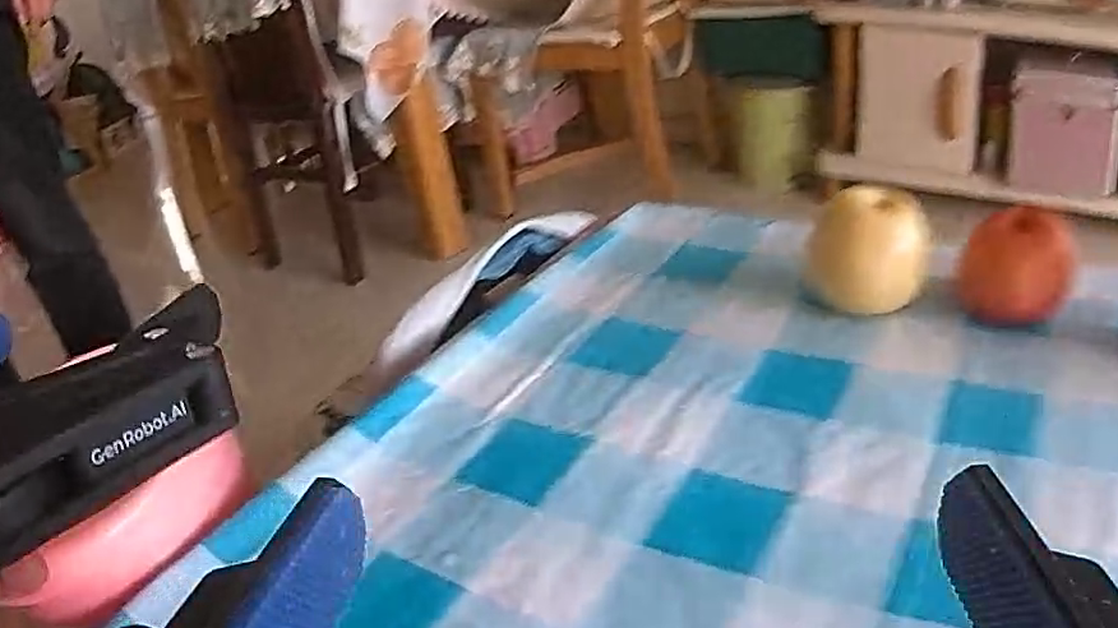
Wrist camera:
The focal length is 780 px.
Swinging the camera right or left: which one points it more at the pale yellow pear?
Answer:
Right
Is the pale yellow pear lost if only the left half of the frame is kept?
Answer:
Yes
